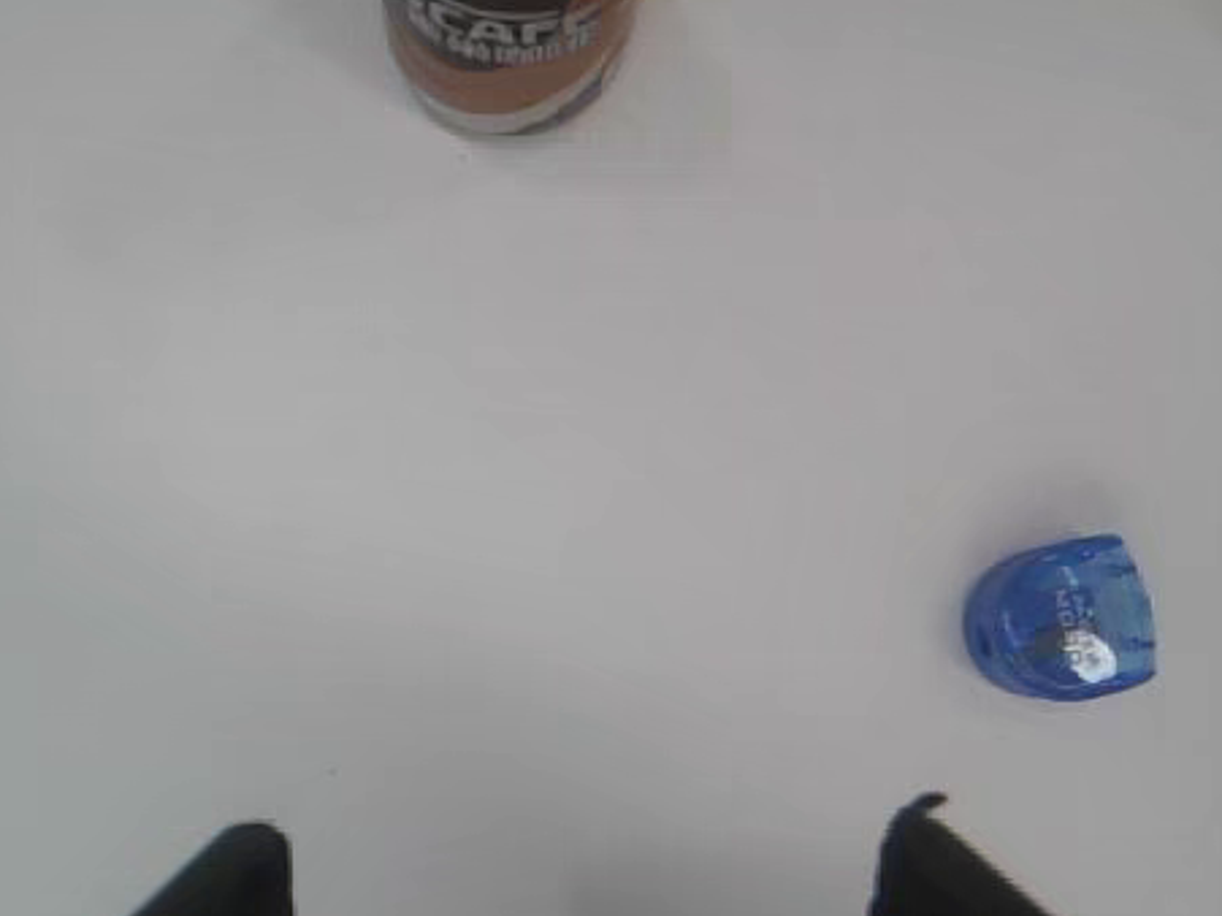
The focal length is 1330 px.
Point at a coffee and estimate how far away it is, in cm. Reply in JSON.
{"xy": [513, 25], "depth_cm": 25.8}
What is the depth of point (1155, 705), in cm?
32.8
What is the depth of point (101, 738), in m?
0.31
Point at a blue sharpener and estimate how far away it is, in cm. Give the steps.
Pixel: (1063, 627)
Edge pixels: (1038, 545), (1077, 700)
Apparent span = √((1077 - 1038)² + (700 - 545)²) = 160 px
True span ≈ 3.7 cm
Distance = focal length × true span / apparent span = 1330 × 3.7 / 160 = 30.8 cm
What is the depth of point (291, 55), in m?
0.32
